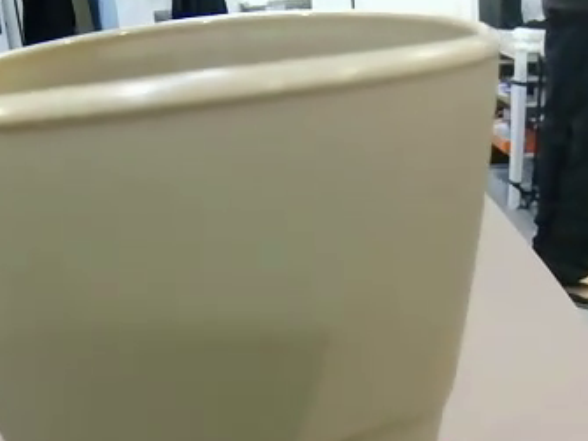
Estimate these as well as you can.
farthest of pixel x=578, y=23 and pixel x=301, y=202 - pixel x=578, y=23
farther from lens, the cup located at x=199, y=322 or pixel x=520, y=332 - pixel x=520, y=332
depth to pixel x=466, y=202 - 72 millimetres
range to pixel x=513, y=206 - 2712 millimetres
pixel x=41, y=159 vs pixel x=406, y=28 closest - pixel x=41, y=159
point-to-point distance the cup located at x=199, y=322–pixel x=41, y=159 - 22 millimetres
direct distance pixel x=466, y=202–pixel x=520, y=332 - 245 millimetres
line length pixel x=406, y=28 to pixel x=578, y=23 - 1869 millimetres
